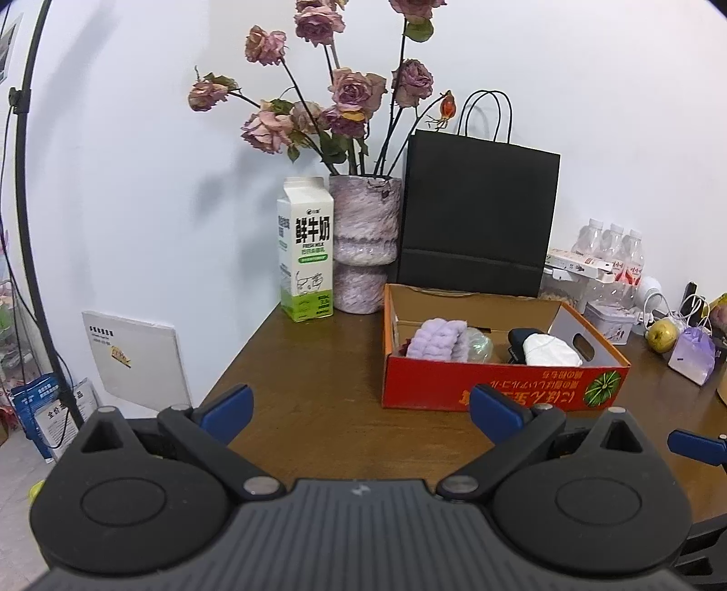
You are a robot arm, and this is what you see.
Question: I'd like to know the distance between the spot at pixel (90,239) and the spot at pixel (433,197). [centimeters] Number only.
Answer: 93.7

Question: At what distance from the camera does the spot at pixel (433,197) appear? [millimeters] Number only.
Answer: 525

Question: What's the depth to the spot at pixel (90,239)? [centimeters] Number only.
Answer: 74.6

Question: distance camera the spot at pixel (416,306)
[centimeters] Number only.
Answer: 56.5

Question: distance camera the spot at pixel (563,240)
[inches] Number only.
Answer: 24.5

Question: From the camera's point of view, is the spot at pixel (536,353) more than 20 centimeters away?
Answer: Yes.

